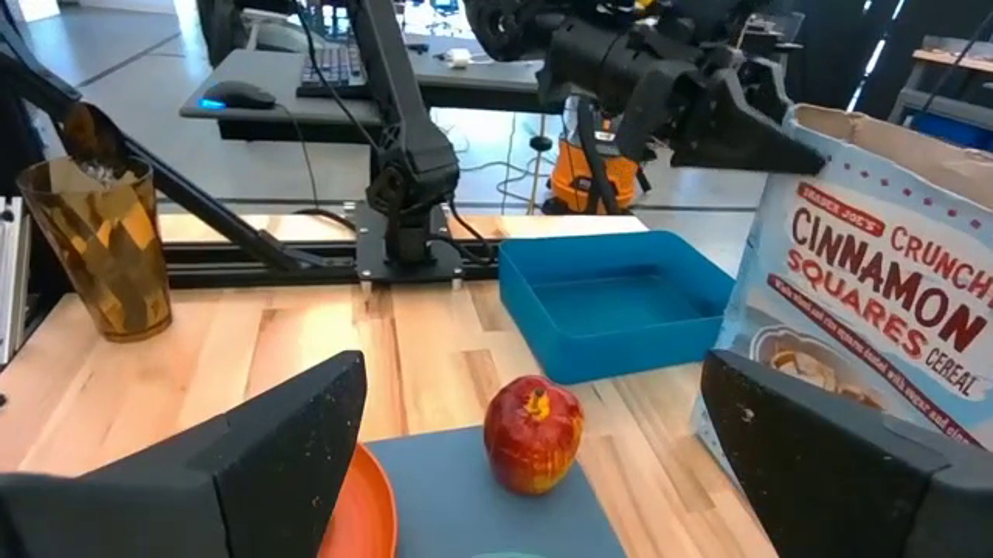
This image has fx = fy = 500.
Input: Estimate how far from the lens the red apple is.
Output: Approx. 34.3 cm
Input: Would you need to slide right to line up with the plate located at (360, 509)? Reply YES or NO.
Output: NO
Input: From the tips of the fingers, how far forward along the approach axis is the plate?
Output: Approx. 16.7 cm
Input: In the wrist image, what vertical offset does the red apple have from the end effector's pointing axis?
Output: 15.6 cm down
